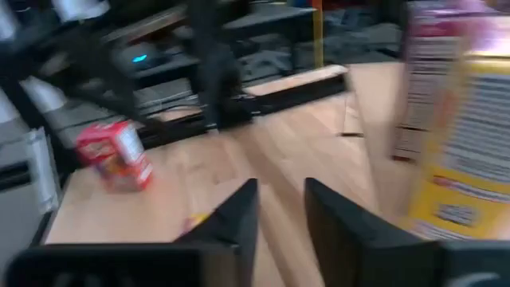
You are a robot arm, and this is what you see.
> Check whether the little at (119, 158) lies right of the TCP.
No
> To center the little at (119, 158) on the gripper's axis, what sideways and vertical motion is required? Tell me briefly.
Shift 24.9 centimeters left and 11.9 centimeters down.
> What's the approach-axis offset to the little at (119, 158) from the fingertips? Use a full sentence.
The remaining forward travel before the fingers are even with the little at (119, 158) is 29.9 centimeters.
